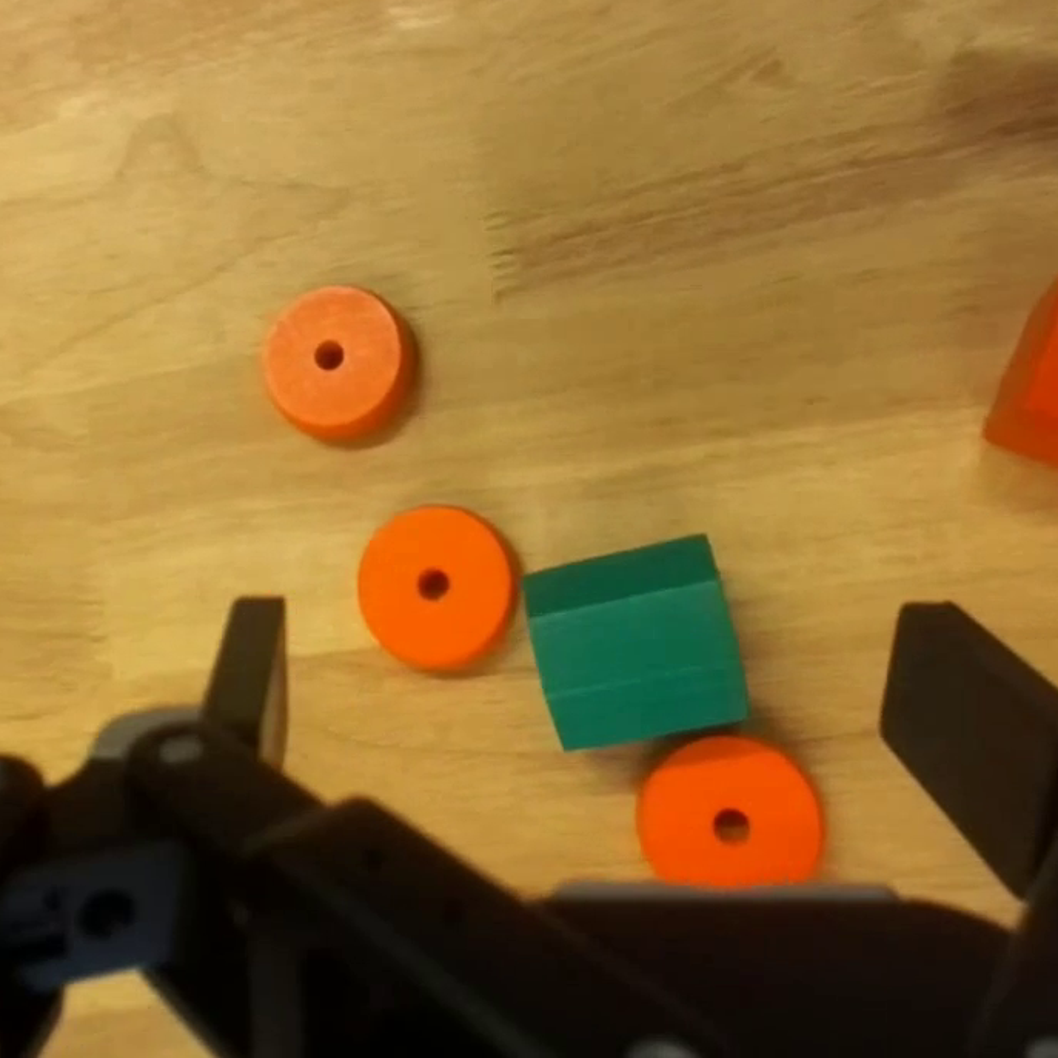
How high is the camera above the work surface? It's 0.260 m up.
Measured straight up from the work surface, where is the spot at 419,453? Its height is 0.000 m.
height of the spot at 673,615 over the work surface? It's 0.038 m up.
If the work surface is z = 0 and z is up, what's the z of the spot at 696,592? Its height is 0.039 m.
